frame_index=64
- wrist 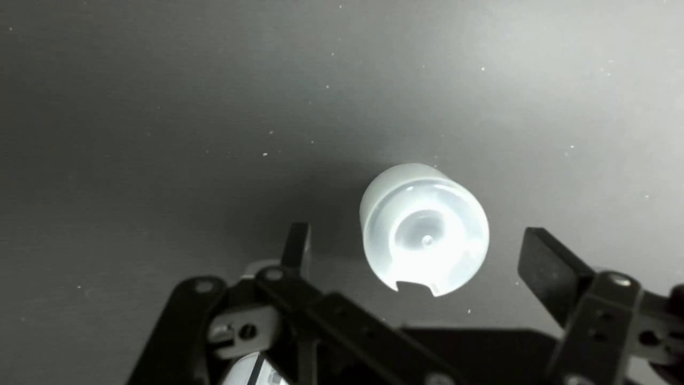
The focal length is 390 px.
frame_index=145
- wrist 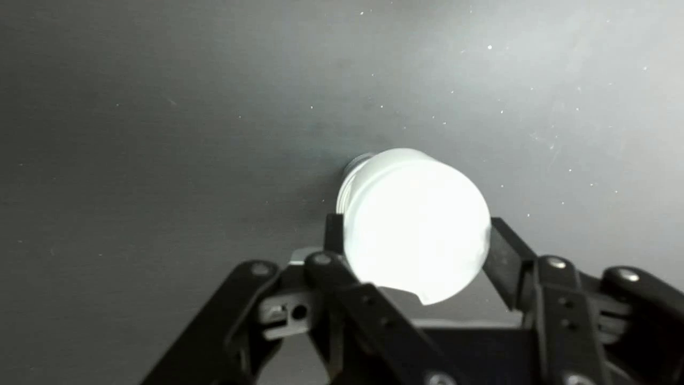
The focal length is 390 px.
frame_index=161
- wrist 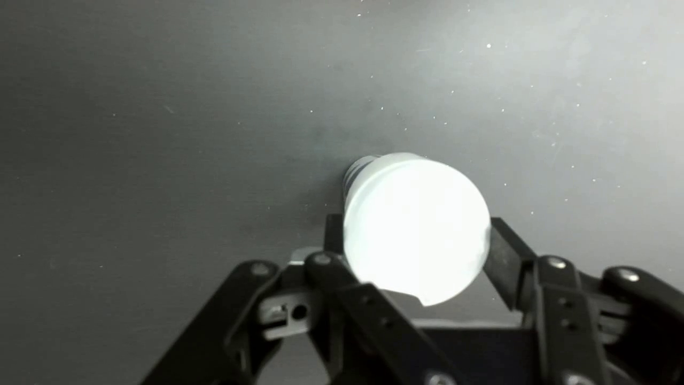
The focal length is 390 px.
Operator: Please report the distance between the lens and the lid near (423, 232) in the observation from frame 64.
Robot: about 7.4 inches
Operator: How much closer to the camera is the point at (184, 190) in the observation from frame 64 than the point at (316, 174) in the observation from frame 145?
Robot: 5.6 inches
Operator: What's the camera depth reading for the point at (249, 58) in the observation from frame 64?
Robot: about 8.5 inches
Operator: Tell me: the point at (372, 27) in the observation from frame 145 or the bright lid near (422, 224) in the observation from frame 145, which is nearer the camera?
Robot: the bright lid near (422, 224) in the observation from frame 145
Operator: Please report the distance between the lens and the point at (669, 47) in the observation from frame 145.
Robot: about 14.2 inches
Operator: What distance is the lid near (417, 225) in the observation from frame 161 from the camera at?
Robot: about 6.2 inches
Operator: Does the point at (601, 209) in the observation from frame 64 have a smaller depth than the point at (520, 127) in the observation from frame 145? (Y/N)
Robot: Y
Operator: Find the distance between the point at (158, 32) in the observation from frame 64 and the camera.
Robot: about 8.4 inches
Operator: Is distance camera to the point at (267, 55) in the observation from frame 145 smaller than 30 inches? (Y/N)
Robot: Y
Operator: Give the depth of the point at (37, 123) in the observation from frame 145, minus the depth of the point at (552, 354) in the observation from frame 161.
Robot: 11.5 inches
